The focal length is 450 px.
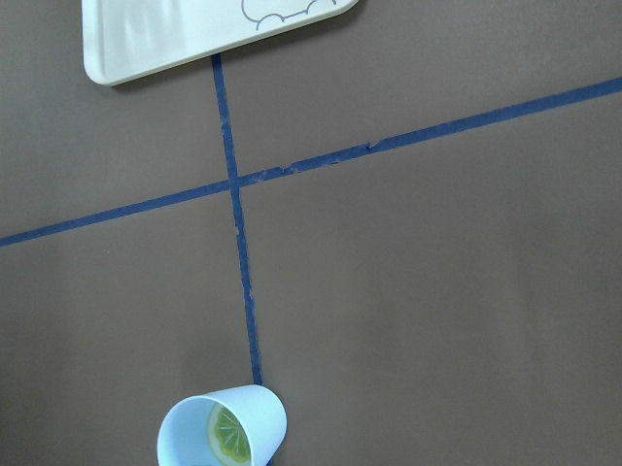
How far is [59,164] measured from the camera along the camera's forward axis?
1.607 feet

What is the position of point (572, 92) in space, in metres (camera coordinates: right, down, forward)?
(0.190, -0.101, 0.327)

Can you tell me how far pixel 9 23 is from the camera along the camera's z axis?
540 mm

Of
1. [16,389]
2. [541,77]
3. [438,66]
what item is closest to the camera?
[541,77]

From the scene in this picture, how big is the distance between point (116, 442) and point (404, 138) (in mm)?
391

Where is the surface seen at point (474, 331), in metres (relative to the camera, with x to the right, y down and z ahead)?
(0.121, 0.075, 0.335)

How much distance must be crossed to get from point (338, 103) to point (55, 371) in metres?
0.39

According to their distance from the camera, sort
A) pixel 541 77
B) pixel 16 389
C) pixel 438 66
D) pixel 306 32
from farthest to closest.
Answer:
1. pixel 16 389
2. pixel 306 32
3. pixel 438 66
4. pixel 541 77

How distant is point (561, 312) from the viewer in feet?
1.04

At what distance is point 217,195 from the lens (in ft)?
1.38

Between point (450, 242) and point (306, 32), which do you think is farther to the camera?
point (306, 32)

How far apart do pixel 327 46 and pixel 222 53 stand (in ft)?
0.35

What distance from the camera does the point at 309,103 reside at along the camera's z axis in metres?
0.40

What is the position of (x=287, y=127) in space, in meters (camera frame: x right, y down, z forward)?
(-0.022, -0.093, 0.402)

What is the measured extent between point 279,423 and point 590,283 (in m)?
0.25

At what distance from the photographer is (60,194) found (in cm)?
48.5

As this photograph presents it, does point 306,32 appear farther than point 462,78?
Yes

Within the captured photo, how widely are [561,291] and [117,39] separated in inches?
18.99

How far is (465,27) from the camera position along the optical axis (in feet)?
1.17

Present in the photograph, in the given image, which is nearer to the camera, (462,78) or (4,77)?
(462,78)

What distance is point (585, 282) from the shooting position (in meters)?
0.31

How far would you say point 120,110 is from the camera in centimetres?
46.8

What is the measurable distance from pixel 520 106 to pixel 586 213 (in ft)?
0.30
